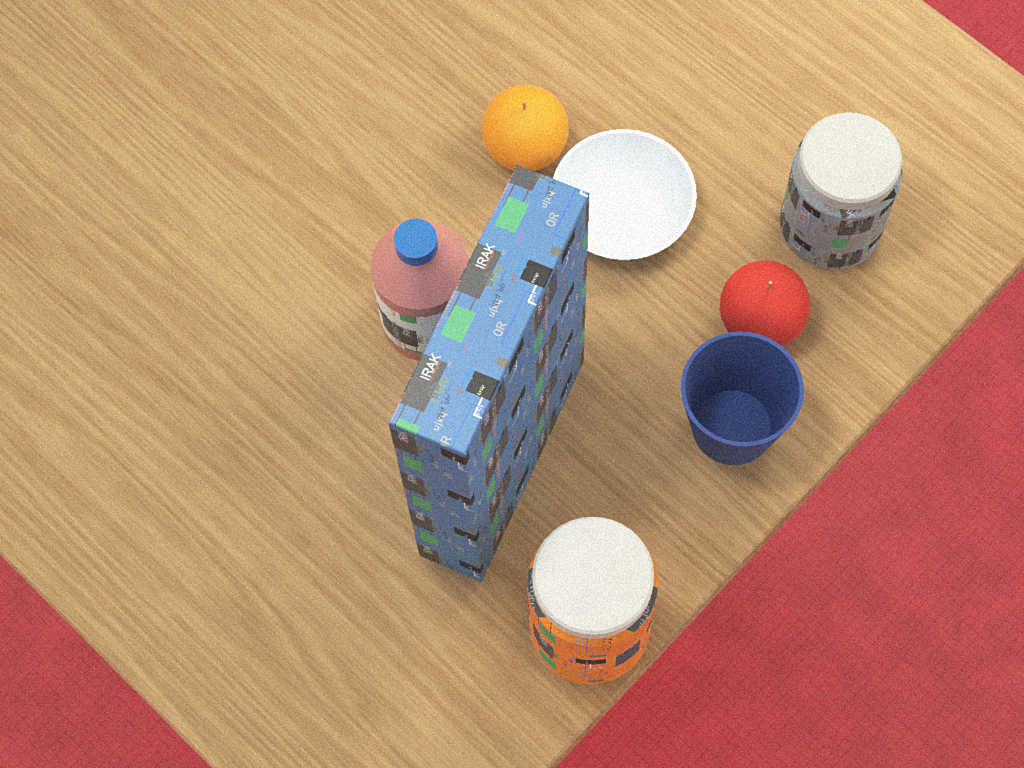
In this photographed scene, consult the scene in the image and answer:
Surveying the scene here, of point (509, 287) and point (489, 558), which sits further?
point (489, 558)

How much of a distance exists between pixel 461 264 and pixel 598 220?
163 mm

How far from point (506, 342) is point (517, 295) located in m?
0.031

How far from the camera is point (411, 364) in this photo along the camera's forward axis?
4.751 feet

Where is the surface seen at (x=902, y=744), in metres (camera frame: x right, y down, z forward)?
(0.445, 0.411, 2.207)

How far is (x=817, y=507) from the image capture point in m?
2.311

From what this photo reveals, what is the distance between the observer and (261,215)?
149.6 centimetres

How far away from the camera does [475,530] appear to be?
127.0 centimetres

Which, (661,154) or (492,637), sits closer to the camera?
(492,637)

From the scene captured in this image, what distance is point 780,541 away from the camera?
229.7 centimetres

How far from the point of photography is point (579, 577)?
124.3 cm

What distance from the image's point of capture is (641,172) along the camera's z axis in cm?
149.5

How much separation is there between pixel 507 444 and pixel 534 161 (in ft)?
0.967

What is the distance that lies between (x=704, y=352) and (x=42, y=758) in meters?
1.178

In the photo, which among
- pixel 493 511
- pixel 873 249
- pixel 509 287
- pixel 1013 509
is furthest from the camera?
pixel 1013 509

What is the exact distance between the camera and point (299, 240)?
58.56 inches

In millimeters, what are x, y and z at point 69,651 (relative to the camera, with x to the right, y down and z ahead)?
(-518, 313, 2266)
